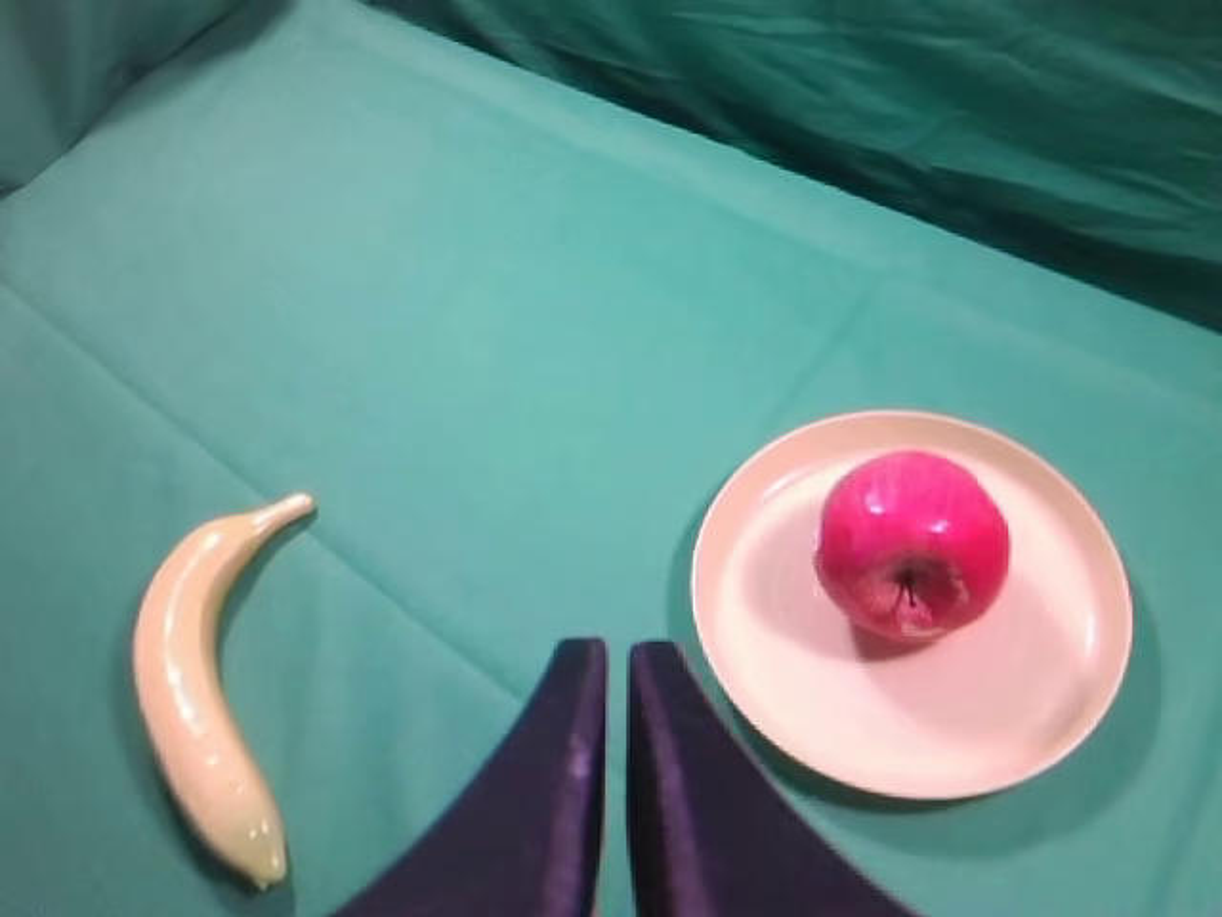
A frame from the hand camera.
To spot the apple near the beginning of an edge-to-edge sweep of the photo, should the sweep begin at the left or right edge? right
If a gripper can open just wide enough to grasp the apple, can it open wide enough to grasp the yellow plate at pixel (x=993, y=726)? no
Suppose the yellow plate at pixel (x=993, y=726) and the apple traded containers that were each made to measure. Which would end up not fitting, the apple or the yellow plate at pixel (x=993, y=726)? the yellow plate
